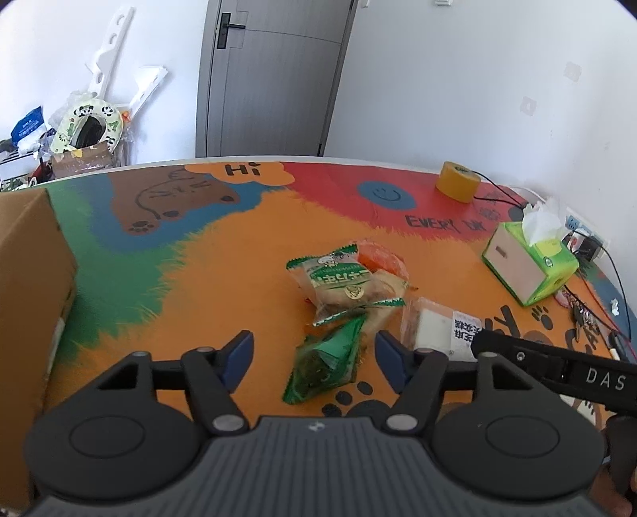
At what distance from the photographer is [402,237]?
1.141ft

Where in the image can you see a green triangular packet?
[325, 362]

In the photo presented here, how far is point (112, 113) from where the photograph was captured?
103.0cm

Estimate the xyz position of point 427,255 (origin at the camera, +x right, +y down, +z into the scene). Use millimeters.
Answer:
(130, -12, 329)

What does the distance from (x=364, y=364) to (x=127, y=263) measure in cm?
22.3

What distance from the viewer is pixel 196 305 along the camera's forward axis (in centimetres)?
21.8

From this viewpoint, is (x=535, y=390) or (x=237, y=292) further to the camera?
(x=237, y=292)

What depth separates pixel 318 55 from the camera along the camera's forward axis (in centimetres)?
147.4

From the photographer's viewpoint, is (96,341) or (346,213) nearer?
(96,341)

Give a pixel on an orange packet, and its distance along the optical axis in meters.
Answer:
(382, 259), 0.263 meters

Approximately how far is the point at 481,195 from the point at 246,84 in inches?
59.19

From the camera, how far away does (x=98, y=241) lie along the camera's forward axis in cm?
24.6

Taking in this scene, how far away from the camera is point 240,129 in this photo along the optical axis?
1.65 meters

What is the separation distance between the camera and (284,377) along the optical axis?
0.618 feet

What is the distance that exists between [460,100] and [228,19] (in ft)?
4.23

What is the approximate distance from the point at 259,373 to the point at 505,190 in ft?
2.41

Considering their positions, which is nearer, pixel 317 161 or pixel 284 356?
pixel 284 356

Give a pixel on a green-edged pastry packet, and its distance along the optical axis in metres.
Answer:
(344, 282), 0.204 metres

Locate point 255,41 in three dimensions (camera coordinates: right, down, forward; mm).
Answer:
(-344, -1272, 1298)

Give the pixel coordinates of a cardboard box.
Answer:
(28,286)

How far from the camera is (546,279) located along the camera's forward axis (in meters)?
0.26
